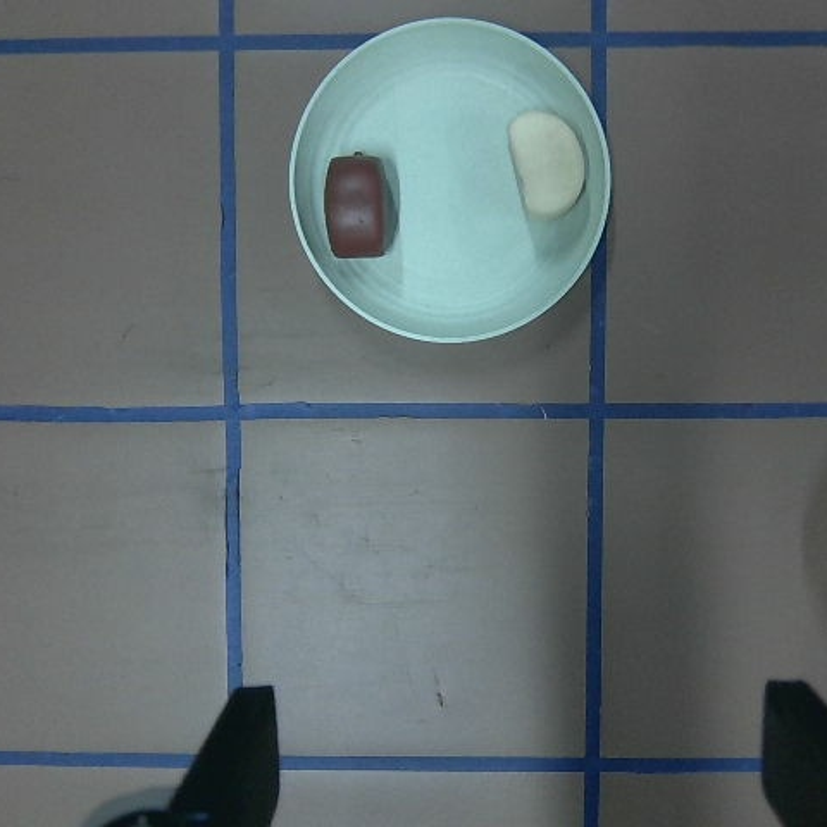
Q: Based on the wrist camera image, which vertical direction must the end effector shift to point directly at the brown bun located at (357, 204)? Up.
How far left/right, up/down and in/out from the fingertips is the cream bun located at (548, 164)? Right 0.045 meters, up 0.174 meters, forward 0.336 meters.
What's the sideways correction so the jaws line up with the brown bun located at (357, 204)? Left 0.070 meters.
